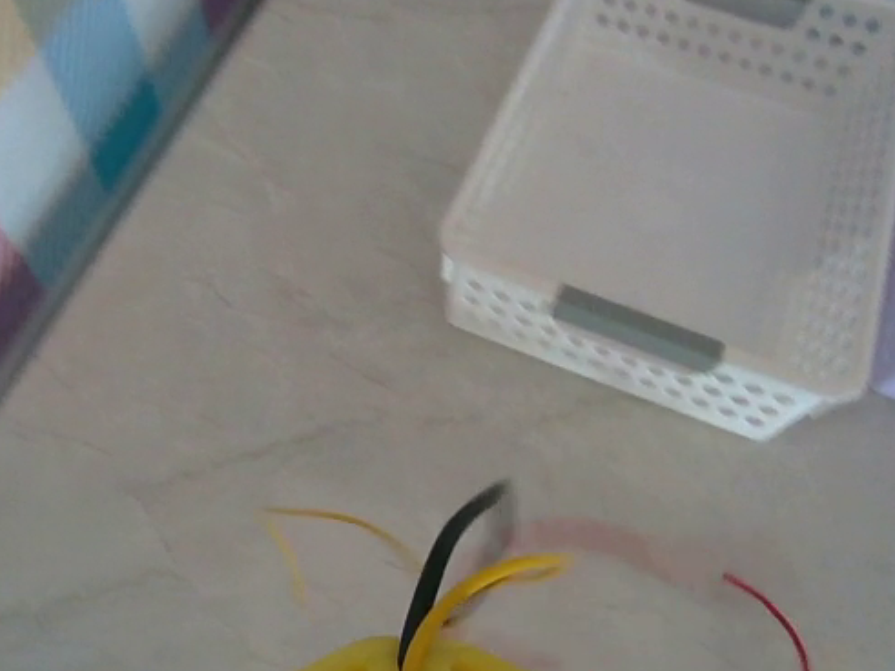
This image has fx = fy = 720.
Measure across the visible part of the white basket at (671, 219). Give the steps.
Actual span ≈ 21.2 cm
Edge pixels: (478, 157), (892, 225)
Span in pixels = √((892 − 478)² + (225 − 157)²) = 420 px
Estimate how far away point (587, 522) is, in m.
0.38
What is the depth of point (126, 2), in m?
0.47
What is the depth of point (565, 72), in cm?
49.9
